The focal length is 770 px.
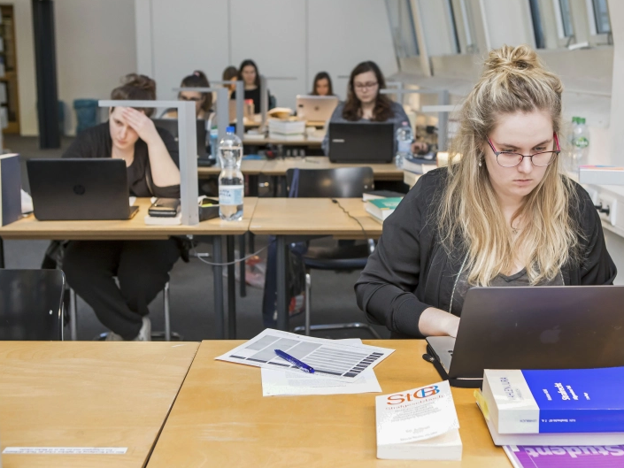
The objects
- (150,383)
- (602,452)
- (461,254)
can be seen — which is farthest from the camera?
(461,254)

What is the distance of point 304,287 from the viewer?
12.2 ft

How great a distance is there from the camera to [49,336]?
194cm

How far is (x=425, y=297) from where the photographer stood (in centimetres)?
181

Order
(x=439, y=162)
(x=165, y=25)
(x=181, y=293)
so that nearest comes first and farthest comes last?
1. (x=439, y=162)
2. (x=181, y=293)
3. (x=165, y=25)

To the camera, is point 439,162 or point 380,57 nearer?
point 439,162

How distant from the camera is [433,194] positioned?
1812 mm

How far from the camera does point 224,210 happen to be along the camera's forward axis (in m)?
2.99

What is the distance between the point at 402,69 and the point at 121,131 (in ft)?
24.1

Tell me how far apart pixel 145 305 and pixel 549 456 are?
7.38ft

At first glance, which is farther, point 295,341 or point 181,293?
point 181,293

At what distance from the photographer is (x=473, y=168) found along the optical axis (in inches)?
68.4

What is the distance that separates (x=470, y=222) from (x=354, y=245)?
193 cm

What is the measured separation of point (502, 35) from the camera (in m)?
5.56

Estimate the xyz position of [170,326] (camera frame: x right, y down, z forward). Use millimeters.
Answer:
(-644, 423, 3528)

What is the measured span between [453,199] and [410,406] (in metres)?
0.66

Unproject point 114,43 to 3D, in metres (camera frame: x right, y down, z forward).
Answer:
(-3.16, -3.05, 12.38)

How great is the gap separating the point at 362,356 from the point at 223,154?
2030 mm

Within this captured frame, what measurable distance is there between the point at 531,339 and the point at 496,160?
0.51 metres

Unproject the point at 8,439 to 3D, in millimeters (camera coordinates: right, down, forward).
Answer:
(-474, 321, 1223)

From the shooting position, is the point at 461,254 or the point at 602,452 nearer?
the point at 602,452

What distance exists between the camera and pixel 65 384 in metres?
1.44

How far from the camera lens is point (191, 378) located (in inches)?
57.4
